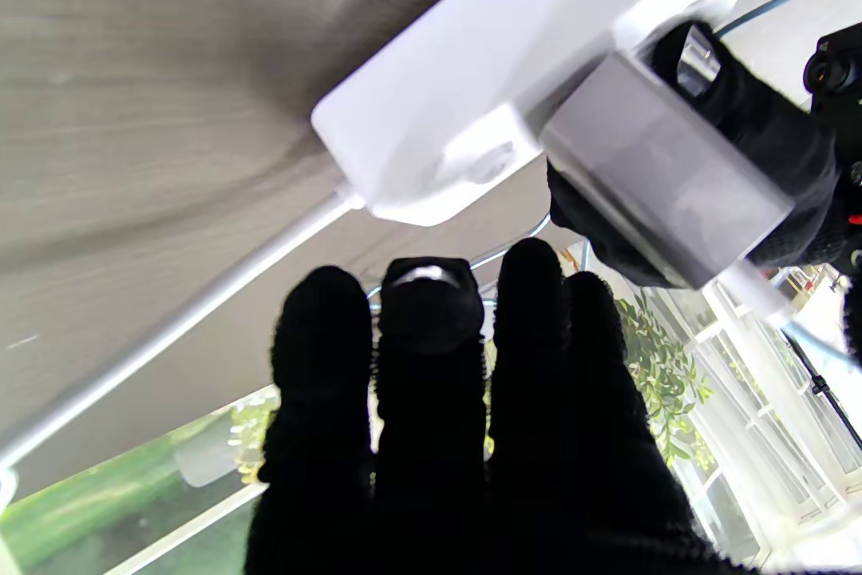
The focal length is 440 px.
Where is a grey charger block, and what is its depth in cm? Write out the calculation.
Location: (682, 194)
Edge pixels: (575, 91), (745, 255)
Size in the image = sqrt((745 - 575)^2 + (255 - 91)^2) = 236 px
Actual size: about 5.9 cm
Depth = focal length * actual size / size in the image = 440 * 5.9 / 236 = 11.0 cm
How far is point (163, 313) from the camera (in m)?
0.17
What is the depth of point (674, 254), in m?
0.11
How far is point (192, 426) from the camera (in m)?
0.42
